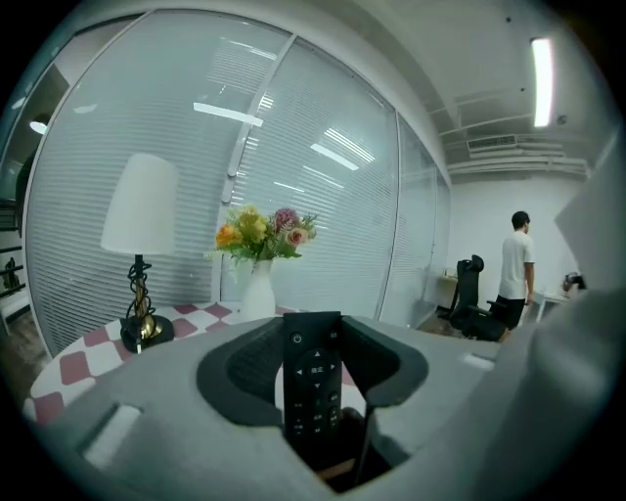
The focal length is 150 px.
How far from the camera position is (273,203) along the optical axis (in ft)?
1.831

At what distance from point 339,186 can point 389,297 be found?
0.956 metres

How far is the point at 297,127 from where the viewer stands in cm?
56.7

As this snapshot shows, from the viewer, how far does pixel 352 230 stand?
31.47 inches

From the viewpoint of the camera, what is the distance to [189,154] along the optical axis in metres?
0.373

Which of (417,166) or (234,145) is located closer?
(234,145)

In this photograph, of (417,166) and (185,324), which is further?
(417,166)

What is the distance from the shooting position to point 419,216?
127.2cm

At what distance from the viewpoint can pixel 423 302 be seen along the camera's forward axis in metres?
1.656

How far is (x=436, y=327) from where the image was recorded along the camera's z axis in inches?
66.36

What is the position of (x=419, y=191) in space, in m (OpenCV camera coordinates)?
(1.089, -0.574, 1.254)

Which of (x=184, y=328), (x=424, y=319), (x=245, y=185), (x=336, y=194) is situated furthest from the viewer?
(x=424, y=319)

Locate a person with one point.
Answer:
[513,270]

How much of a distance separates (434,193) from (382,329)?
232.8cm

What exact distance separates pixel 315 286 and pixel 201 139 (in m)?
0.778

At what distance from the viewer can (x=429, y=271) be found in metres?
1.637

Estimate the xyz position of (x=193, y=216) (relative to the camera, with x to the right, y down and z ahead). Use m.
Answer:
(-0.397, -0.104, 0.412)

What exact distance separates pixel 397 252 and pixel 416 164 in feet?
3.254

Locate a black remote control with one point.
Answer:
(313, 391)
